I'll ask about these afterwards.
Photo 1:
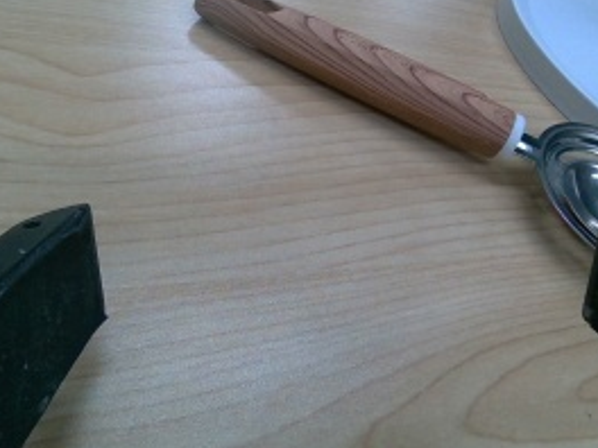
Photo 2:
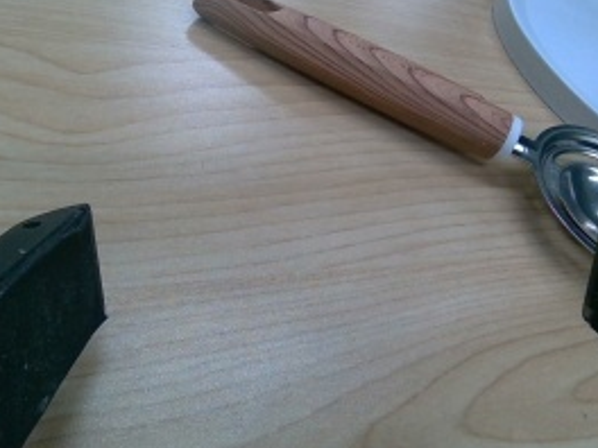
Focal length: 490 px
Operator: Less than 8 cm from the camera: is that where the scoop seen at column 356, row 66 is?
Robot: no
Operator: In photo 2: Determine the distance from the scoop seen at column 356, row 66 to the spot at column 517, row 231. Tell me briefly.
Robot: Approximately 7.8 cm.
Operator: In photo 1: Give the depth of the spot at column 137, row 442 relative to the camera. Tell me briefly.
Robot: Depth: 9.5 cm.
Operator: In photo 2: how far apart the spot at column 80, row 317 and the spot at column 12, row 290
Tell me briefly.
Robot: Straight line: 1.9 cm.
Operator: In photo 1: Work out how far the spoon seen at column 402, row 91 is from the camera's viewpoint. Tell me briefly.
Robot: 16.6 cm from the camera.
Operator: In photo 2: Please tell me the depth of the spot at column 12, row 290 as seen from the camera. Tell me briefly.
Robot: 6.1 cm from the camera.
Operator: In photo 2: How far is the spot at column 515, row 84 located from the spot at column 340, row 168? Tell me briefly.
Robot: Roughly 12.3 cm in a straight line.
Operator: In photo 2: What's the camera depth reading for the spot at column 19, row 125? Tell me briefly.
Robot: 12.7 cm.
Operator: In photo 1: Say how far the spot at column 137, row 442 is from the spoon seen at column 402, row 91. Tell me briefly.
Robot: I get 13.1 cm.
